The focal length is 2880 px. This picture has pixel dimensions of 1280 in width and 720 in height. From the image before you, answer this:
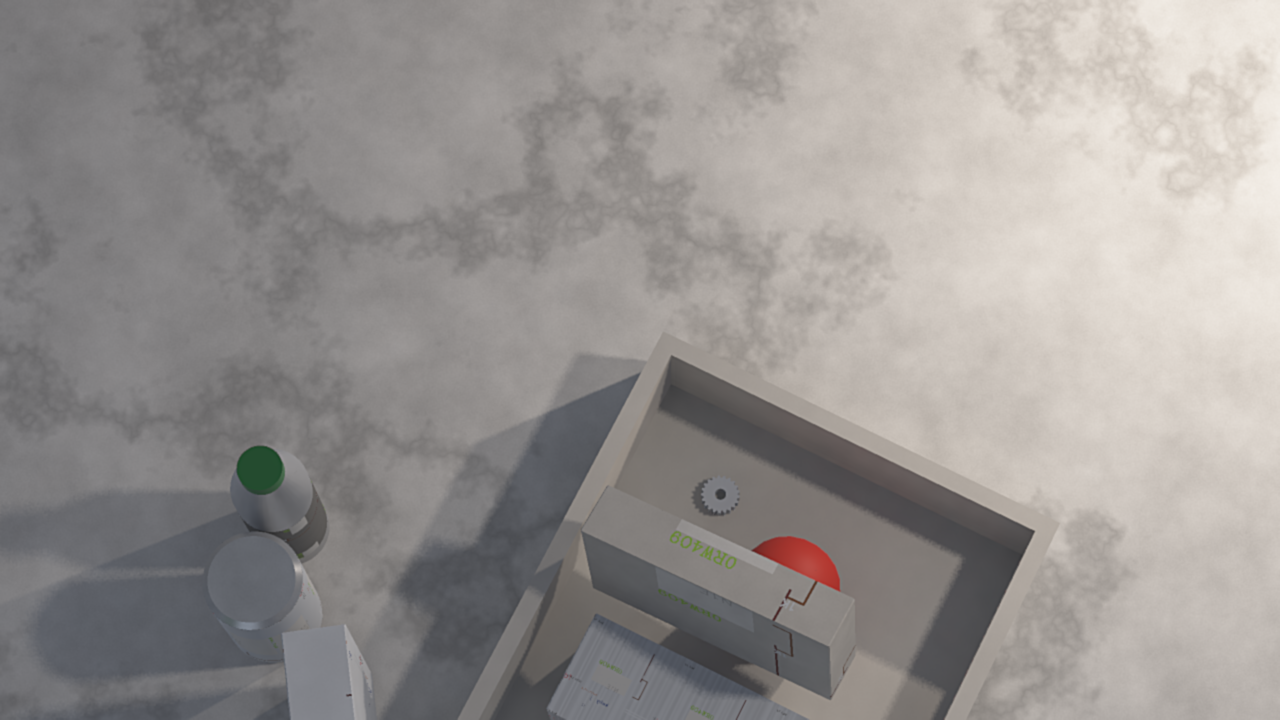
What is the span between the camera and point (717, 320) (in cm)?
206.2

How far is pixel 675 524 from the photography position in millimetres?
1865

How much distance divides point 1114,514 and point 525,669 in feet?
1.40

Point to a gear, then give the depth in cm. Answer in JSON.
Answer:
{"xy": [717, 503], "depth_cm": 201.0}

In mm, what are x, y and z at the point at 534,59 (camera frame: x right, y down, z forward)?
(-78, -221, 2121)

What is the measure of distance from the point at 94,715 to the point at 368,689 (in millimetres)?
199

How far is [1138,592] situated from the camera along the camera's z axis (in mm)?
2002

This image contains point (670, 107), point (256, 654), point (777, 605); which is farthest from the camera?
point (670, 107)

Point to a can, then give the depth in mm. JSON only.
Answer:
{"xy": [260, 593], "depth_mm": 1882}

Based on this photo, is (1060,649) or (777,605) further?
(1060,649)

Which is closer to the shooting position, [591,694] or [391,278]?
[591,694]

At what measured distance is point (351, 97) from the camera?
211.4cm

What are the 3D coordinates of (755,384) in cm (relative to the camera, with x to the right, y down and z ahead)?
(7.9, 1.7, 197.0)

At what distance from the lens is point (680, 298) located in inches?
81.37

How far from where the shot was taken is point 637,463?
2029mm

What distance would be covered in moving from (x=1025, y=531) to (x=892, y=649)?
0.13m

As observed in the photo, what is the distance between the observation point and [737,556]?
1.85 metres

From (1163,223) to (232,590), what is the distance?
0.72 metres

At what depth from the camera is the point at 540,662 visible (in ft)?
6.52
